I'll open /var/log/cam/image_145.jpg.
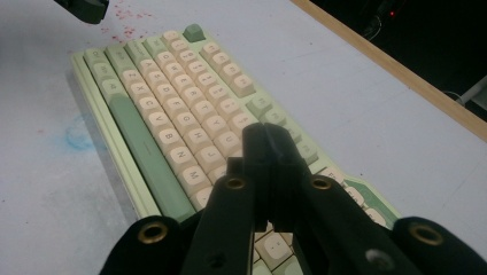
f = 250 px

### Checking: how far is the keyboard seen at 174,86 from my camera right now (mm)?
approximately 225mm

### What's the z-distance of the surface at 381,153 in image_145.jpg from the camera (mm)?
approximately 263mm

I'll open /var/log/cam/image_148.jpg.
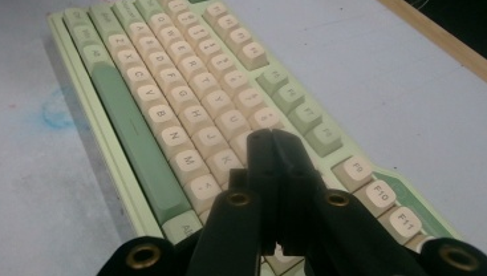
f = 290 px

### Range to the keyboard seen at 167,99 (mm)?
approximately 193mm

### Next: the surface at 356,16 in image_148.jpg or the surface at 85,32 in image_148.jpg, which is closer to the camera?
the surface at 85,32 in image_148.jpg

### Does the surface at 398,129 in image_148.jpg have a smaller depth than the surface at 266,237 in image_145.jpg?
no

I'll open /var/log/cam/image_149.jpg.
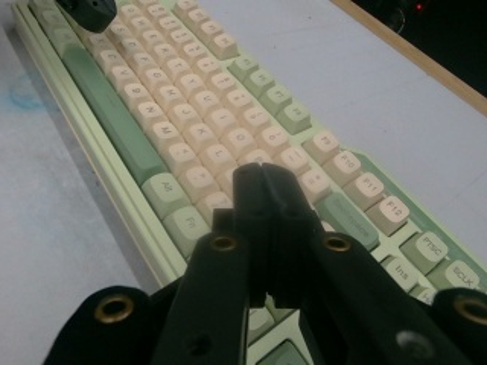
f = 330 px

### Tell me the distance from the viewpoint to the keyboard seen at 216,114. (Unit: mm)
approximately 208mm

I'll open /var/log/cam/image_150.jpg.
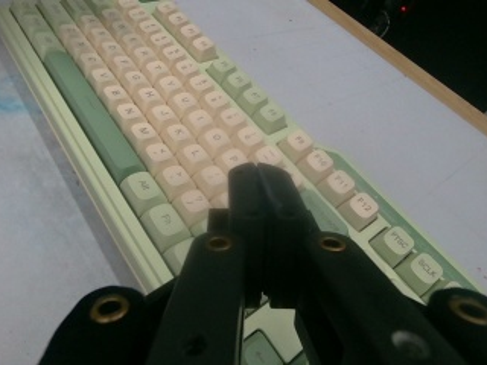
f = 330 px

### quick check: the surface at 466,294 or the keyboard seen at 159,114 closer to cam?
the surface at 466,294

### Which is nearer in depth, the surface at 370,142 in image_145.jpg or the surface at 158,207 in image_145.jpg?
the surface at 158,207 in image_145.jpg

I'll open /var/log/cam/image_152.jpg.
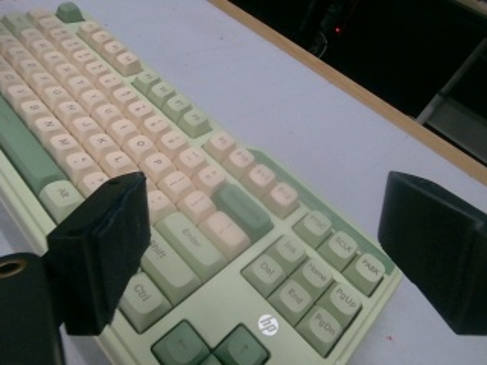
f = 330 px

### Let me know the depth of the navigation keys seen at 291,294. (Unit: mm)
approximately 168mm

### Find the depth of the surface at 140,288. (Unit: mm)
approximately 151mm

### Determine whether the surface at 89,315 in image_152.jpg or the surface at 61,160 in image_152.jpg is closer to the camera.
the surface at 89,315 in image_152.jpg

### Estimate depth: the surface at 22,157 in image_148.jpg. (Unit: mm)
approximately 178mm

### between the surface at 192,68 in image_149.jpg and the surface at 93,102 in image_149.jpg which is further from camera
the surface at 192,68 in image_149.jpg

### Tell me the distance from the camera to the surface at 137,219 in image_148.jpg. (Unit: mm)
approximately 147mm

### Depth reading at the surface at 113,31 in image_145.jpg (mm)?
approximately 302mm

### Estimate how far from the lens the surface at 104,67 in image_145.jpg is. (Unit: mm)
approximately 219mm

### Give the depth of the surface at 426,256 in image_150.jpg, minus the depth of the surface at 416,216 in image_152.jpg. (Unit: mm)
96mm

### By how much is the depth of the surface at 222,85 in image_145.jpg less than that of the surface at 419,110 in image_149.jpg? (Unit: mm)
106mm

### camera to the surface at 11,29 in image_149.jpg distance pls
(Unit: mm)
approximately 255mm

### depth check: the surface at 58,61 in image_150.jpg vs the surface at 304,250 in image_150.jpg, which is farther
the surface at 58,61 in image_150.jpg

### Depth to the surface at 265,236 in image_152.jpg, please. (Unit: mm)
approximately 194mm

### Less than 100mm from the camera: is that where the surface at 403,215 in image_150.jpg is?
no

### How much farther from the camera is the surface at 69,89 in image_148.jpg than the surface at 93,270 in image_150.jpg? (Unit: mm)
48mm

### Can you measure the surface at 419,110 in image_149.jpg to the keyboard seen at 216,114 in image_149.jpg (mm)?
approximately 238mm

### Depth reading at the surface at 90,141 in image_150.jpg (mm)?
approximately 191mm

